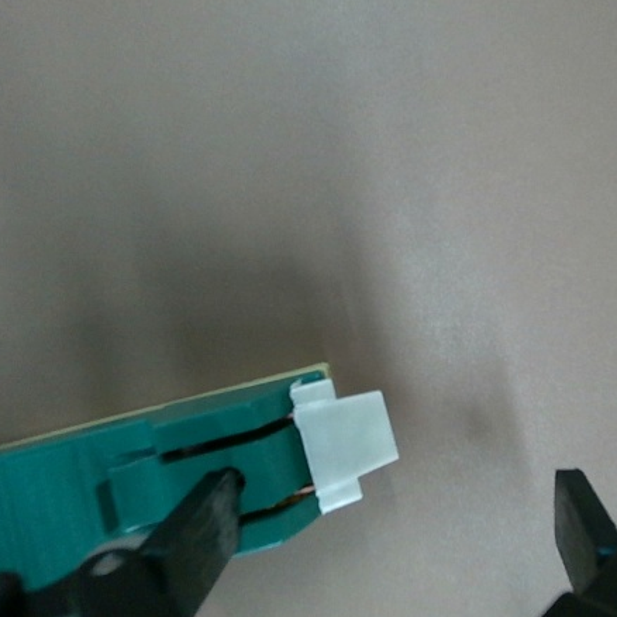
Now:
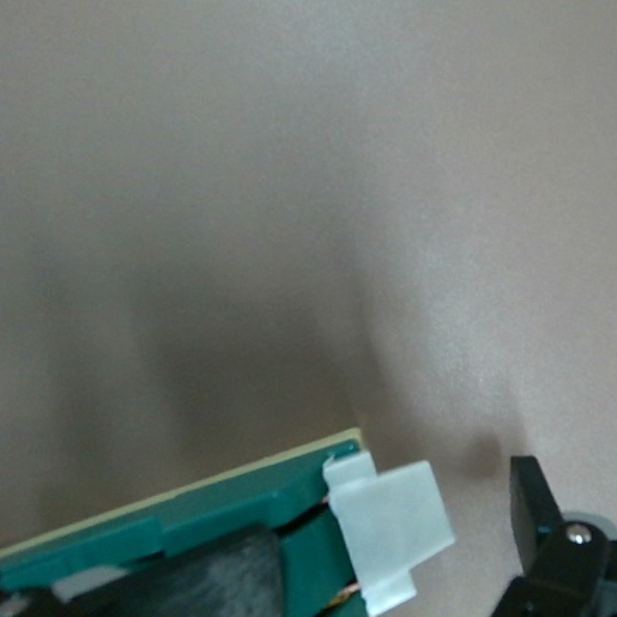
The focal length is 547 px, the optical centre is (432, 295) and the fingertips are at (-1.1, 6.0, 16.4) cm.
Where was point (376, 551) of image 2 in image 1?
[330, 459]
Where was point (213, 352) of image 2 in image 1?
[204, 291]
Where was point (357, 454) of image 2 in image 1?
[320, 380]
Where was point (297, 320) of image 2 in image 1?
[280, 267]
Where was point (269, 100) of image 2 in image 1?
[267, 68]
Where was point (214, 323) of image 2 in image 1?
[207, 264]
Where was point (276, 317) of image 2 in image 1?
[261, 263]
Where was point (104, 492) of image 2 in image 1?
[106, 402]
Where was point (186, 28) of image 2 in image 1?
out of view
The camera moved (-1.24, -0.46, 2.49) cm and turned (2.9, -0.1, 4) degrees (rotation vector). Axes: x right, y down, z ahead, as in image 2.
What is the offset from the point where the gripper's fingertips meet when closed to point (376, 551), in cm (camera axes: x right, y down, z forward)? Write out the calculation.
Same point in image 1: (330, 459)
Lens distortion: small
Without the rotation = (330, 459) rotated by (-2.9, 0.1, -4) degrees = (342, 496)
Disparity in y = 496 - 551 = -55 px
Pixels from centre = 496 - 295 = 201 px
Depth = (focal length * move down - pixels from centre * move ahead) / disparity = (547 * (-0.46) - 201 * 2.49) / (-55) = (-251.62 - 500.49) / (-55) = -752.11 / (-55) = 13.7 cm
Right of the camera = (x - centre x) * depth / focal length = (376 - 432) * 13.7 / 547 = -1.4 cm
Down from the camera = (y - centre y) * depth / focal length = (551 - 295) * 13.7 / 547 = 6.4 cm
From the fingertips = (right, down, depth) - fingertips = (-1.4, 6.4, 13.7) - (-1.1, 6.0, 16.4) = (-0.3, 0.4, -2.7) cm
Would closing now pinch that exact spot? maybe
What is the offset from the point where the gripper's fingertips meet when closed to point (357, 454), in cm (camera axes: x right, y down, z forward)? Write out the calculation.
Same point in image 1: (320, 380)
Lens distortion: small
Without the rotation = (320, 380) rotated by (-2.9, 0.1, -4) degrees = (327, 416)
Disparity in y = 416 - 454 = -38 px
Pixels from centre = 416 - 295 = 121 px
Depth = (focal length * move down - pixels from centre * move ahead) / disparity = (547 * (-0.46) - 121 * 2.49) / (-38) = (-251.62 - 301.29) / (-38) = -552.91 / (-38) = 14.6 cm
Right of the camera = (x - centre x) * depth / focal length = (357 - 432) * 14.6 / 547 = -2.0 cm
Down from the camera = (y - centre y) * depth / focal length = (454 - 295) * 14.6 / 547 = 4.2 cm
From the fingertips = (right, down, depth) - fingertips = (-2.0, 4.2, 14.6) - (-1.1, 6.0, 16.4) = (-0.9, -1.8, -1.8) cm
Would closing now pinch that exact spot? no
